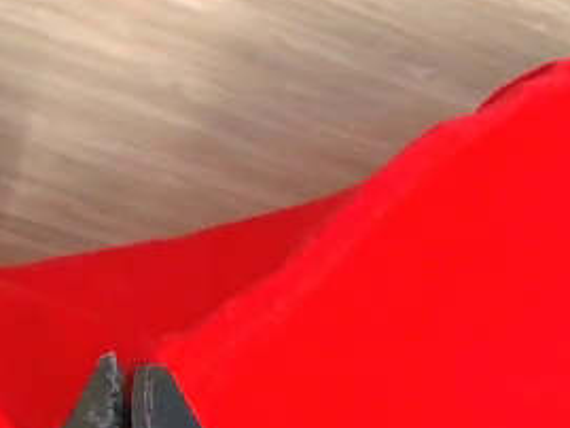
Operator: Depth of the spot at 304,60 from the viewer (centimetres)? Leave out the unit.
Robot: 33.9
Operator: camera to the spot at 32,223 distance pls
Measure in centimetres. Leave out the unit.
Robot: 29.7
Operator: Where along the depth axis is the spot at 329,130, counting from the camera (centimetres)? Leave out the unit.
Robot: 34.2
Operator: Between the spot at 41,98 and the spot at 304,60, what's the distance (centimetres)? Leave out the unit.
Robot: 10.5
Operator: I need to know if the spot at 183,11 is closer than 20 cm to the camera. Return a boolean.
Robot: False
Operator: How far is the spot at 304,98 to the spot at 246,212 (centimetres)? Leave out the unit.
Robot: 5.1
